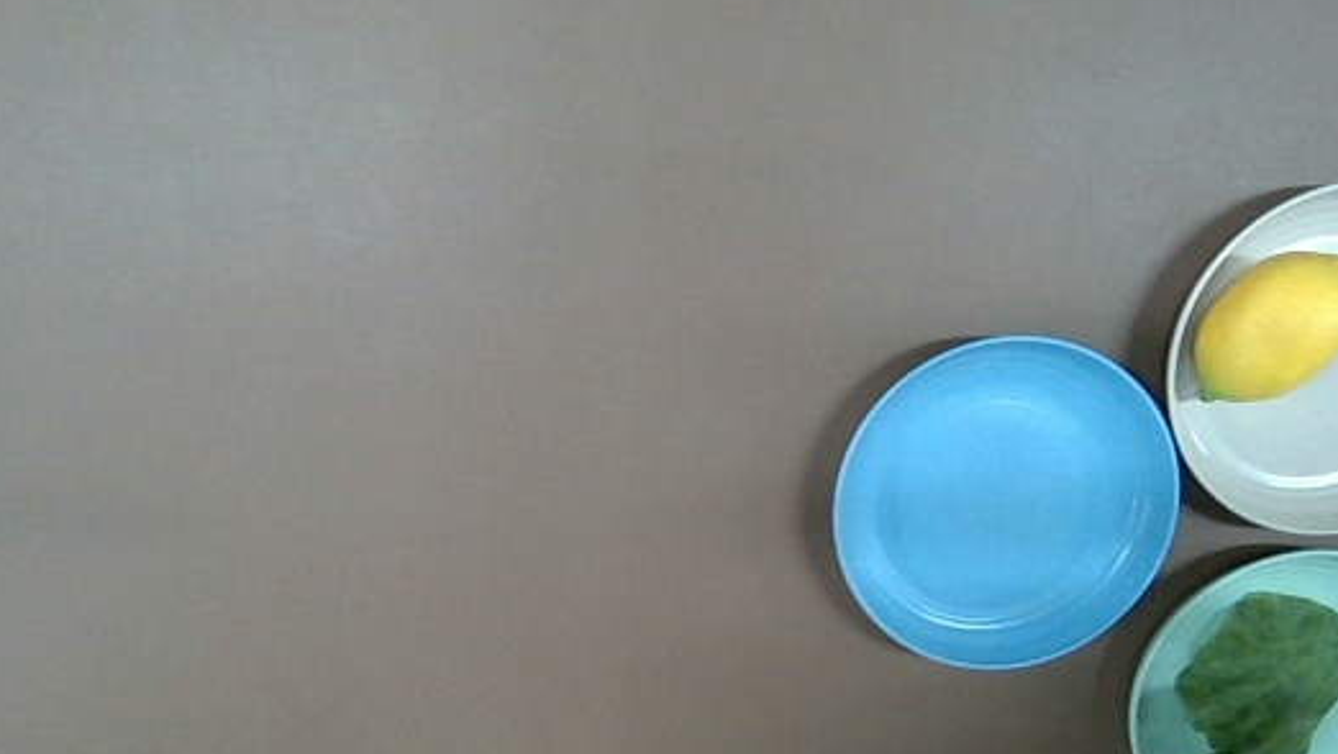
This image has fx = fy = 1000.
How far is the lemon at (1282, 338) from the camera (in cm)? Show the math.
True size: about 6.3 cm
Endpoints: (1241, 277), (1310, 379)
Apparent size = sqrt((1310 - 1241)^2 + (379 - 277)^2) = 123 px
Depth = focal length * true size / apparent size = 1000 * 6.3 / 123 = 51.2 cm
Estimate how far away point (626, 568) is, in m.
0.606
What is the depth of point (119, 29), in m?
0.540
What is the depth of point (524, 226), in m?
0.561
